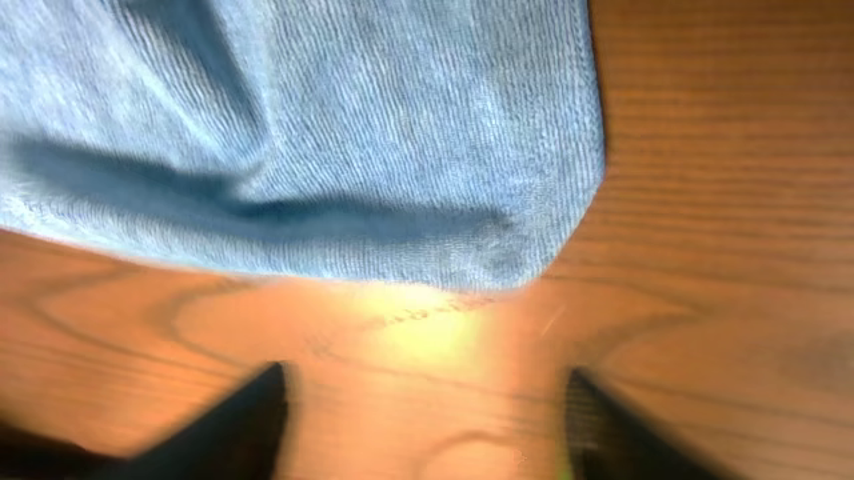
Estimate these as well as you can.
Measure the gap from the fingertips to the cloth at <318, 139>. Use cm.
11.3 cm
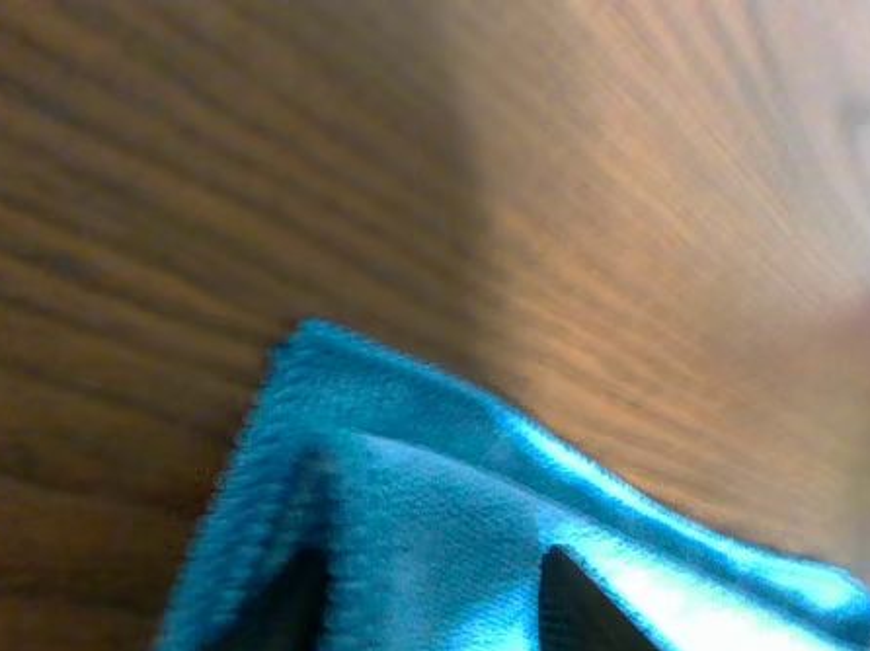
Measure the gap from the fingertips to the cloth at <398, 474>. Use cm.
1.5 cm
